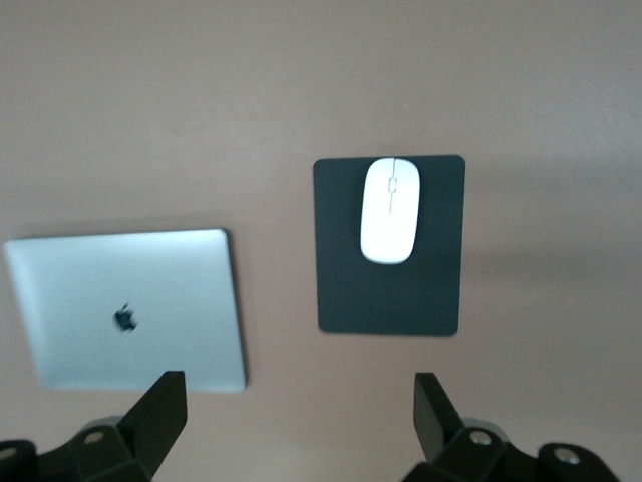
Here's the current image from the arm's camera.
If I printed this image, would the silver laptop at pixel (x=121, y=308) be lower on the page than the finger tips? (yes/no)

No.

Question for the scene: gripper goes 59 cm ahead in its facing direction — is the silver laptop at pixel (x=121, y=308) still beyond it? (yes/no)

No.

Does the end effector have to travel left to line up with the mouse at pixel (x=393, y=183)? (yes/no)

No.

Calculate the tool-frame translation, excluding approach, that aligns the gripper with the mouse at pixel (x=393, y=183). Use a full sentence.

To center the mouse at pixel (x=393, y=183) on the tool axis, the gripper moves 8.2 cm right and 10.5 cm up.

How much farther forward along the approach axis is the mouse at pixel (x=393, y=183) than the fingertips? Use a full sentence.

Along the gripper's pointing direction, the mouse at pixel (x=393, y=183) lies ahead of the fingertips by 24.8 cm.

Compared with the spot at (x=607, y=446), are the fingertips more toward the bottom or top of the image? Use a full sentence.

The fingertips are closer to the top edge than the spot at (x=607, y=446).

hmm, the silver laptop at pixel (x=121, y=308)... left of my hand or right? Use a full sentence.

Relative to the gripper, the silver laptop at pixel (x=121, y=308) is on the left.

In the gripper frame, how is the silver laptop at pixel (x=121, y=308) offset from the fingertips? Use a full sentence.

The TCP reaches the silver laptop at pixel (x=121, y=308) after a tool-frame translation of 25.1 cm left, 4.9 cm down and 33.1 cm forward.

